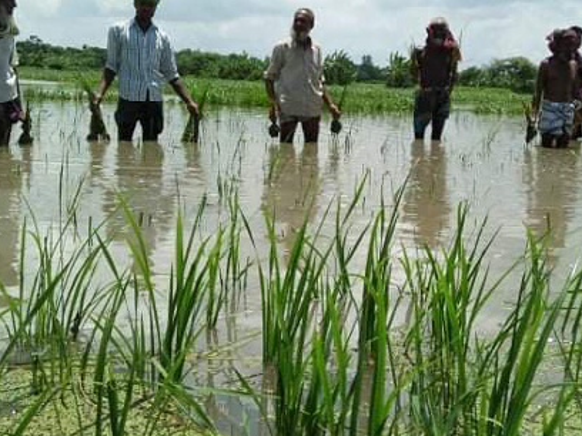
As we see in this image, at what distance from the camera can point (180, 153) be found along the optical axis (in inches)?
326

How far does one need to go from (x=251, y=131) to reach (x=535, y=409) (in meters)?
9.77

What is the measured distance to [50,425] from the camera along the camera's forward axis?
2106mm

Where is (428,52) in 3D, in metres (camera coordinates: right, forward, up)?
(1.38, 9.59, 1.66)

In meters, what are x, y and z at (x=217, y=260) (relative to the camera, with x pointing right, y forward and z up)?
(-0.17, 2.28, -0.10)

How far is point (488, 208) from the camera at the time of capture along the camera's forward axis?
5.40 metres

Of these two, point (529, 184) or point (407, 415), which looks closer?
point (407, 415)

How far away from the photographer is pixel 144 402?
2.23 meters

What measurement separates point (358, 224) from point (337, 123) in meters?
4.24

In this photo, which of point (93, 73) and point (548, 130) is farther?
point (93, 73)

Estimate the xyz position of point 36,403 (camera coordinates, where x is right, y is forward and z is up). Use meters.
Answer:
(-0.40, 1.57, -0.29)

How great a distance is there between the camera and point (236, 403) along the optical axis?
2.26m

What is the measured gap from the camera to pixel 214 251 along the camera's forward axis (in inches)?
87.5

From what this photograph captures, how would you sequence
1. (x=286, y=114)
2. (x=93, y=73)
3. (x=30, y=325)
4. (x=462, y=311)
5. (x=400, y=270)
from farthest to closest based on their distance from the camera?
(x=93, y=73), (x=286, y=114), (x=400, y=270), (x=30, y=325), (x=462, y=311)

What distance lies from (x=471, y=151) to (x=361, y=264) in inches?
244

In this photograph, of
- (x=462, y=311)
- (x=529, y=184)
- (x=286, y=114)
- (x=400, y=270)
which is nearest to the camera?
(x=462, y=311)

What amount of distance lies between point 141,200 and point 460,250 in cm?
334

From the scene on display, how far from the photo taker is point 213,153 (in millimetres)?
8411

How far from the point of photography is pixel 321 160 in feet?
26.5

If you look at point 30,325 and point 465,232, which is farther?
point 465,232

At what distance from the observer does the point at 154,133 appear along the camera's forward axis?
810cm

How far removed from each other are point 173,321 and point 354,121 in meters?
13.1

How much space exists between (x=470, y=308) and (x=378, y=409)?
5.23 feet
